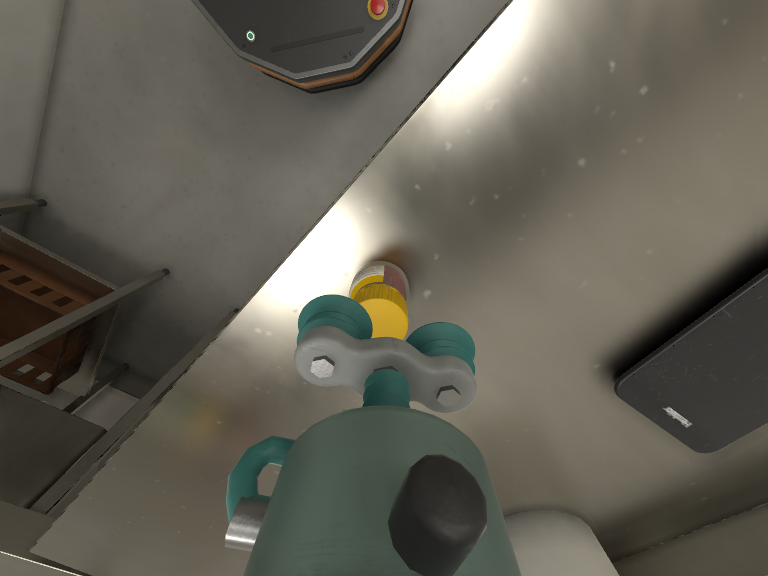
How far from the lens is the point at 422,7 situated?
0.863 m

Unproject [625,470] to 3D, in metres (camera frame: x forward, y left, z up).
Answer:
(0.371, -0.305, -0.231)

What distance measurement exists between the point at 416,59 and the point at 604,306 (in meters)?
0.975

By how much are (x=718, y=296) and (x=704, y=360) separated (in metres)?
0.061

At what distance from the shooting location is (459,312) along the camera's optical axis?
0.283 metres

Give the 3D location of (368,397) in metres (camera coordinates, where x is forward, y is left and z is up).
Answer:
(0.098, 0.005, -0.037)

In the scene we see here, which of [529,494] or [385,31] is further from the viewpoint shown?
[385,31]

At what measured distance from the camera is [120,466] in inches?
15.34

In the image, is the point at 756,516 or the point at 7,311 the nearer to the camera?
the point at 756,516

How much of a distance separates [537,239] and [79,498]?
2.250ft

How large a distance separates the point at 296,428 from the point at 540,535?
34.2cm

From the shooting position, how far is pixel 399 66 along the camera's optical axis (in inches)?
36.34

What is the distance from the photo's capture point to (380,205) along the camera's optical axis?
0.243 meters

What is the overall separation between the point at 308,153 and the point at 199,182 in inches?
16.73

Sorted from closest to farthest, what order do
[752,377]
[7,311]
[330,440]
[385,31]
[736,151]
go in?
[330,440] < [736,151] < [752,377] < [385,31] < [7,311]

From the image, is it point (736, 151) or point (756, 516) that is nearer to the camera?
point (736, 151)

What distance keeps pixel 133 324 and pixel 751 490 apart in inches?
74.43

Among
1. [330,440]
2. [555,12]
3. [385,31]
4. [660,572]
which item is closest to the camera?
[330,440]

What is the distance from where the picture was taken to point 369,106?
3.180ft

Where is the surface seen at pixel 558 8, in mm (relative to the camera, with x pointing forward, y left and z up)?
(189, -113, 180)

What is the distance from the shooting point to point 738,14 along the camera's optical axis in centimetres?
18.9

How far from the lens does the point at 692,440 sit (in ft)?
1.055

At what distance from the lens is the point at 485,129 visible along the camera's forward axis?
218mm
